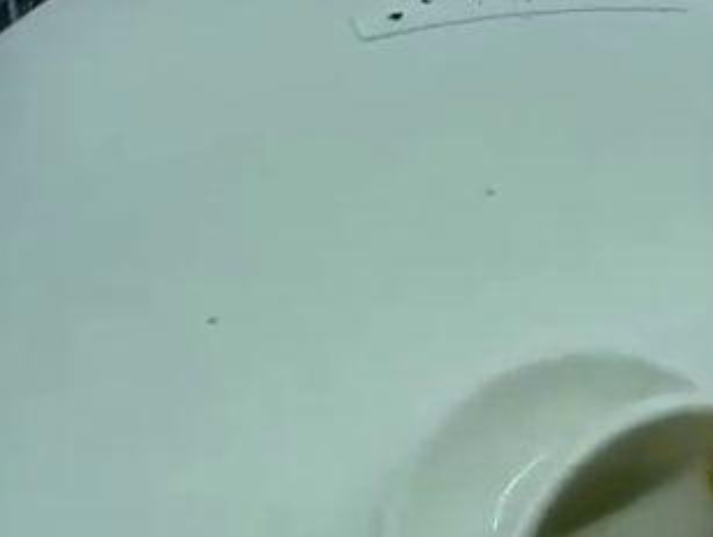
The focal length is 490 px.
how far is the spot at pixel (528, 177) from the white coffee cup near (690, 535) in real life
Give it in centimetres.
18.8 centimetres

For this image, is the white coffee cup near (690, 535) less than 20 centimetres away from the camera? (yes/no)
Yes

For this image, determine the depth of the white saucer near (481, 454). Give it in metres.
0.164 metres

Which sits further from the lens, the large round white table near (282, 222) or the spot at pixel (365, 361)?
The large round white table near (282, 222)

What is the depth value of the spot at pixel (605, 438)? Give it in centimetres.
8.8 centimetres

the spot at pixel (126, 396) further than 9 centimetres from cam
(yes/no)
Yes

